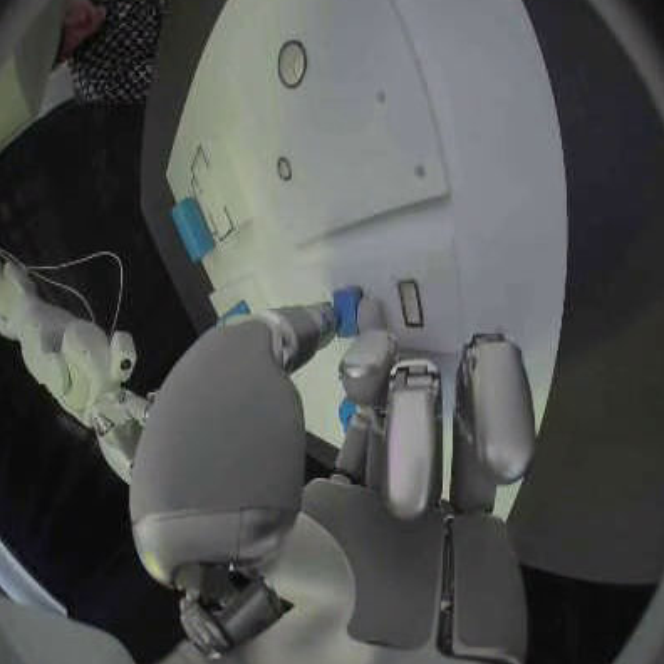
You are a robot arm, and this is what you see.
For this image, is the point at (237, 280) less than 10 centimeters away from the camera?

No

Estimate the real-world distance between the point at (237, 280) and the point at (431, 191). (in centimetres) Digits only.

22.1

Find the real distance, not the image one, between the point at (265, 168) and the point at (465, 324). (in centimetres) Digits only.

14.4

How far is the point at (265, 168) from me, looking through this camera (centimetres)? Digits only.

13.7

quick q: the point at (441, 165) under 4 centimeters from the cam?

No

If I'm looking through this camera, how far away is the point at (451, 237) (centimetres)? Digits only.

9.2

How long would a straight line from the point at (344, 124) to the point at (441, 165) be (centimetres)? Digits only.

4.7

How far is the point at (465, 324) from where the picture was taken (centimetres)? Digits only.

10.5

